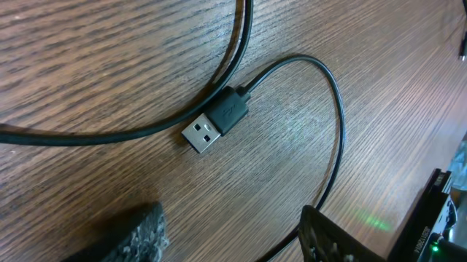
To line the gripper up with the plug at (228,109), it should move 2 millimetres left and 36 millimetres up.
